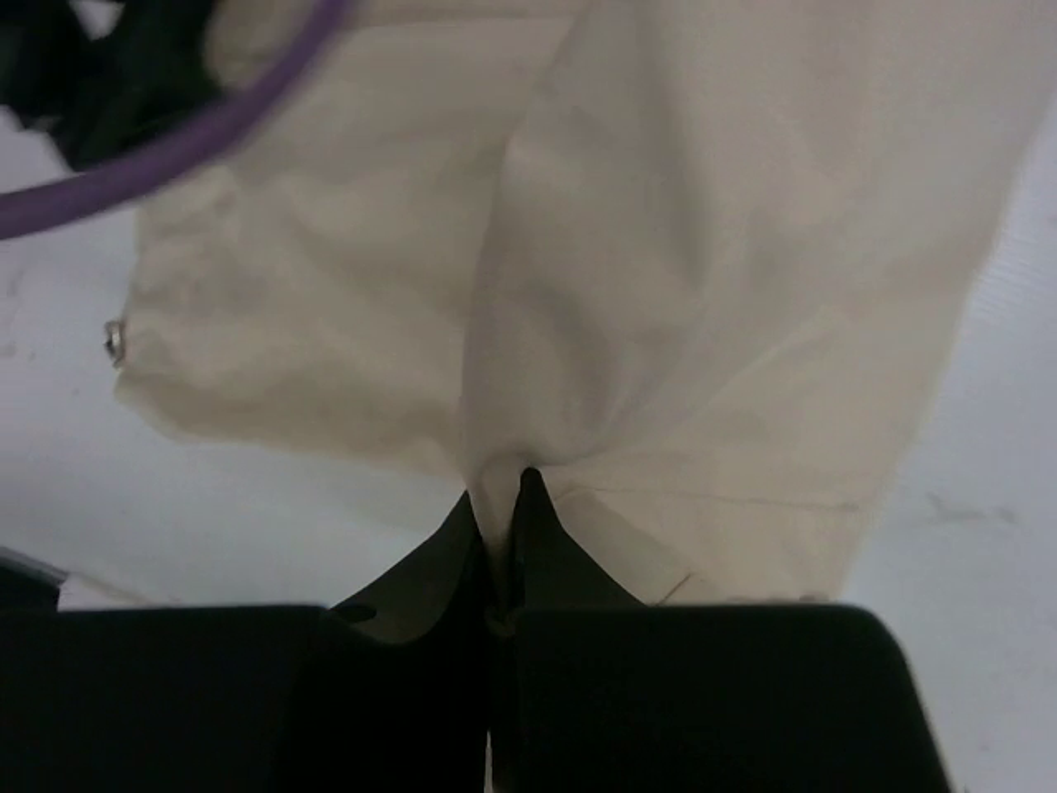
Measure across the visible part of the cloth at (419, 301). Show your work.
Physical span ≈ 41.2 cm
Edge pixels: (127, 301), (963, 301)
Span in the image = 963 - 127 = 836 px
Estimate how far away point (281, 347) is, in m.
0.321
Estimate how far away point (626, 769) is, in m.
0.029
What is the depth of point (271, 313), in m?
0.319
